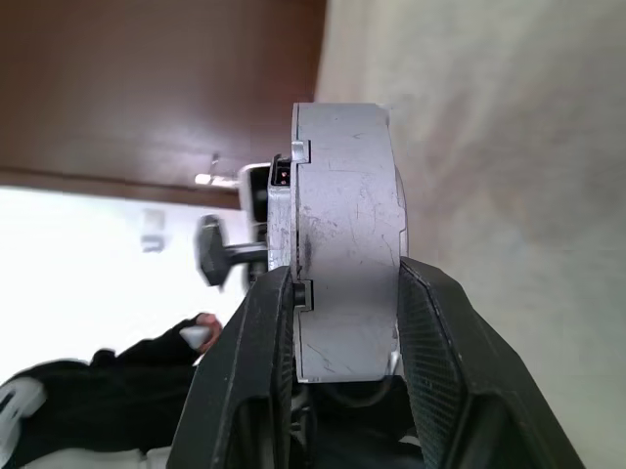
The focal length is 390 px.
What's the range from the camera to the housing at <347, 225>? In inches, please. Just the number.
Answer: 3.9
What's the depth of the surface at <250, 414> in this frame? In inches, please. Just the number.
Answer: 2.4
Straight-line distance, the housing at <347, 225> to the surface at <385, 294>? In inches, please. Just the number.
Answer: 0.8
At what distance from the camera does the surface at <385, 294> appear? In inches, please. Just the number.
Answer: 3.9
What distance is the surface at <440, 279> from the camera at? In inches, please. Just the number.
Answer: 3.2
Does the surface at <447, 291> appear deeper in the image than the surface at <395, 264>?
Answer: Nope
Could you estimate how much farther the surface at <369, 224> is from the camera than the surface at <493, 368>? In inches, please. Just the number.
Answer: 1.4
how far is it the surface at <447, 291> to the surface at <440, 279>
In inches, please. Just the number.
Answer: 0.2
